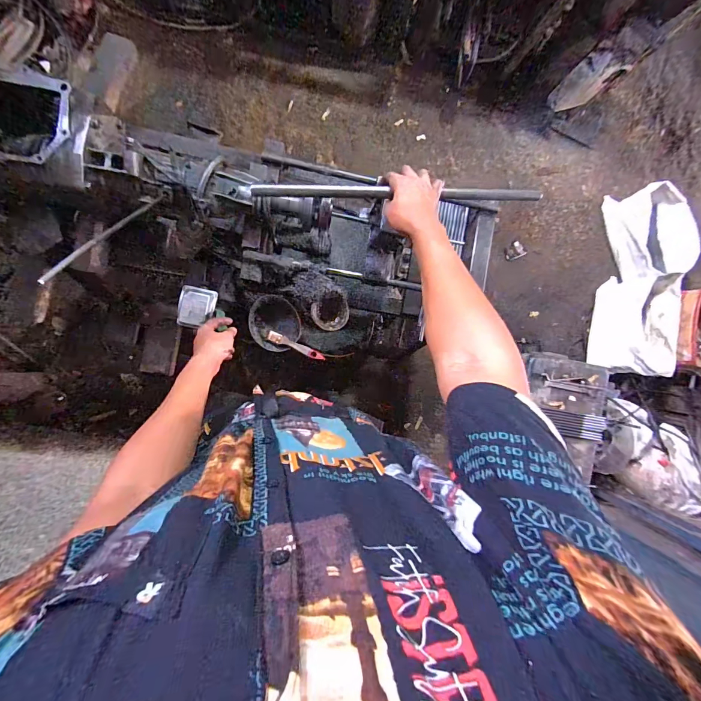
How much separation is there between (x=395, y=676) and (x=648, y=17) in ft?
6.452

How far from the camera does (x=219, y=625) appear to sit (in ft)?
0.594

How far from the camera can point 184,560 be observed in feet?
0.687

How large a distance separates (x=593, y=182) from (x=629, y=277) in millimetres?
543

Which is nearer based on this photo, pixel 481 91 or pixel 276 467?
pixel 276 467

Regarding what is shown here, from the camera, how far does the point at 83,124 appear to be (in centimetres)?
56.2

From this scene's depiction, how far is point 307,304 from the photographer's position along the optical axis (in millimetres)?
750

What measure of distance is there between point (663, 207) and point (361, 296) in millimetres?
1535

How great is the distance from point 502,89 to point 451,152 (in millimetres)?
331

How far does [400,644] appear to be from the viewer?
0.572ft

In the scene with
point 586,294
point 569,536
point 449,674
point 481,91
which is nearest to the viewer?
point 449,674

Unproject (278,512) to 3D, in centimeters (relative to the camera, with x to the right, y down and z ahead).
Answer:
(-5.7, 12.7, 27.3)

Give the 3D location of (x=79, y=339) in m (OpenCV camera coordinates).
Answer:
(-1.064, -0.043, 1.354)

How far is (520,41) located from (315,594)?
1984mm

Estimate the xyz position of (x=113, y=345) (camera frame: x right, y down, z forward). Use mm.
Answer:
(-915, -21, 1331)

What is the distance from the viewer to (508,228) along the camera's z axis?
1.599 m

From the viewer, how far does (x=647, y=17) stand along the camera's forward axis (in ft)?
3.900

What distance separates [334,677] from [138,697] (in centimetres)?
8.5

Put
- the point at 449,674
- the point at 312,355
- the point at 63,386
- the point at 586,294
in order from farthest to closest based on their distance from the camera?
the point at 586,294 → the point at 63,386 → the point at 312,355 → the point at 449,674

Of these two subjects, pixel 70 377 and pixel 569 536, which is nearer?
pixel 569 536

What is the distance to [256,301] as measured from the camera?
30.95 inches

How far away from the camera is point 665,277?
138.6cm

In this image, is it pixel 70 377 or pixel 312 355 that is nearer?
pixel 312 355
